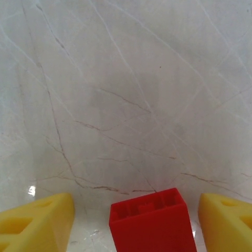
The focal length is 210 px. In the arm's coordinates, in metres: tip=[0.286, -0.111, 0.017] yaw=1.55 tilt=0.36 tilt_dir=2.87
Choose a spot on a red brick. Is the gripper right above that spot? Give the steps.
Red brick: pixel (153, 223)
Going straight down, the gripper lands at: (135, 204)
Offset right in the picture ≈ 0.005 m
Offset up in the picture ≈ 0.001 m
Picture right, in the arm's axes = (cos(yaw), sin(yaw)) = (cos(1.55), sin(1.55)) = (0.021, 1.000)
Picture up, in the arm's axes = (-sin(yaw), cos(yaw)) = (-1.000, 0.021)
Move = offset right · picture right + offset up · picture up = 0.005 · (0.021, 1.000) + 0.001 · (-1.000, 0.021) = (-0.001, 0.005) m
Goal = tip + move = (0.286, -0.111) + (-0.001, 0.005) = (0.285, -0.106) m
Length of the move = √((-0.001)² + 0.005²) = 0.005 m
Lined up (within 0.02 m)? 0.005 < 0.02, so yes
